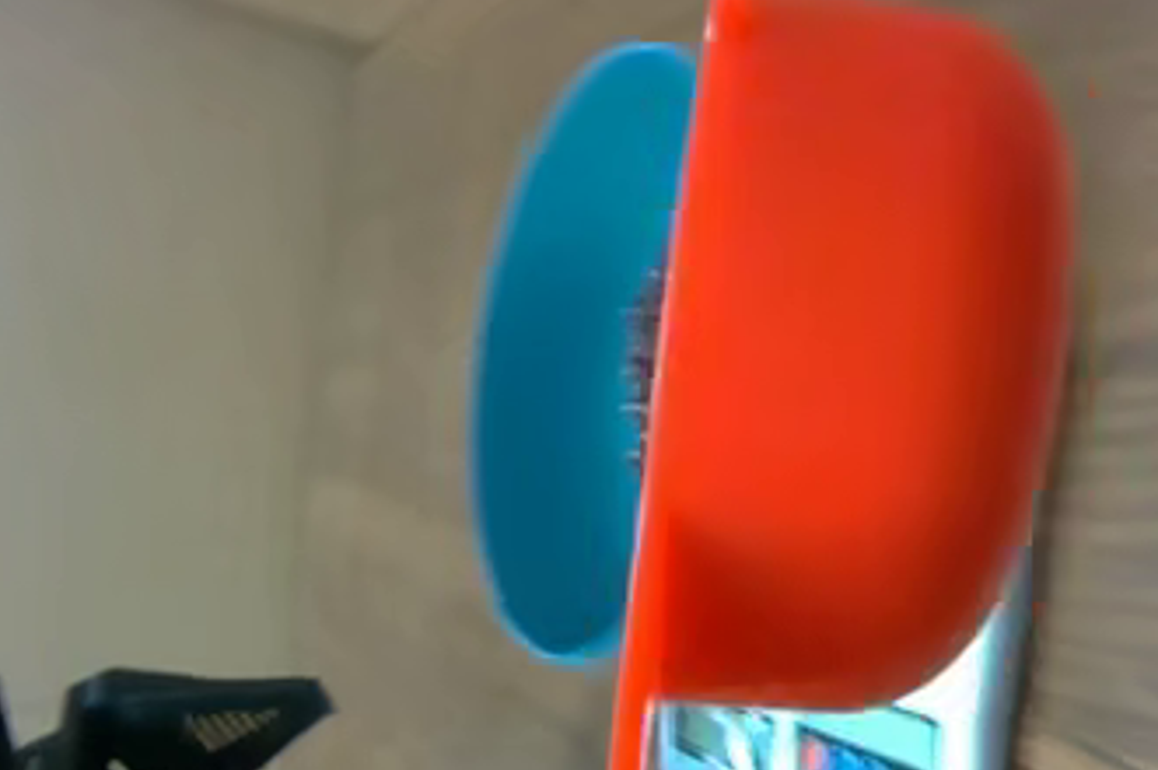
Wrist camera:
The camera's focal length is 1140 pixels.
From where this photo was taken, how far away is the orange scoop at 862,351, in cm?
9.4 centimetres

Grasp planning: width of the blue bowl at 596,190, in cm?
5.0 centimetres

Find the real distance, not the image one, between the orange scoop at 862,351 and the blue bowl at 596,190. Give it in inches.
11.2 inches

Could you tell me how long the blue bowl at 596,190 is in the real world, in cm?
16.6 centimetres

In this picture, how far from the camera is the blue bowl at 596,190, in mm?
359 millimetres

